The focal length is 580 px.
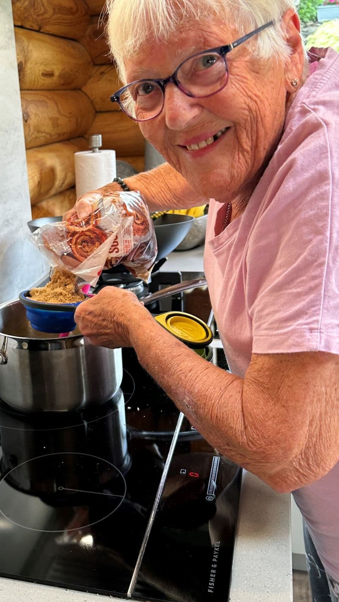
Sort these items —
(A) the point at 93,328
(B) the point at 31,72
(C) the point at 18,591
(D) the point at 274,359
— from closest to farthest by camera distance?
1. (D) the point at 274,359
2. (C) the point at 18,591
3. (A) the point at 93,328
4. (B) the point at 31,72

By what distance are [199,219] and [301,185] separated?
153cm

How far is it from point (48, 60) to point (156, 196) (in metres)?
1.13

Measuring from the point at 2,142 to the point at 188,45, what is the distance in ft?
3.25

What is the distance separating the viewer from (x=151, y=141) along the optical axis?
0.80 metres

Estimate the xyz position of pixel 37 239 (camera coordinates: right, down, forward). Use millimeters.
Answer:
(-252, -118, 1095)

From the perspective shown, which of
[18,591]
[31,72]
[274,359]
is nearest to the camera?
[274,359]

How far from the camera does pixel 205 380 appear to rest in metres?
0.71

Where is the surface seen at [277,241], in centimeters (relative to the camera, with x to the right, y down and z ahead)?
(12, -6, 63)

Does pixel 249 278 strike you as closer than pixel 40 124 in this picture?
Yes

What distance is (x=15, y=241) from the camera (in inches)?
64.3

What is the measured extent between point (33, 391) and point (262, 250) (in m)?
0.61

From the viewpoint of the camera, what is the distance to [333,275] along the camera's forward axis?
1.82 ft

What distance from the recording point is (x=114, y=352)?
44.7 inches

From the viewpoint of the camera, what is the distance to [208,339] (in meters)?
1.10

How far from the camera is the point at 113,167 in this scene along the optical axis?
6.51ft

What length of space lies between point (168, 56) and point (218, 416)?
42cm

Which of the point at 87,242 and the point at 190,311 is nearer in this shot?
the point at 87,242

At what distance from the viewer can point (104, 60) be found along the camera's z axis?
255 cm

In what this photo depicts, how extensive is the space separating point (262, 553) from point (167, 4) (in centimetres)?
70

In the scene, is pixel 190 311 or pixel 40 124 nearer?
pixel 190 311

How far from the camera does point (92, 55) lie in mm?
2526

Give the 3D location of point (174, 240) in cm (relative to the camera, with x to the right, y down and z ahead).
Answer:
(1, -17, 161)
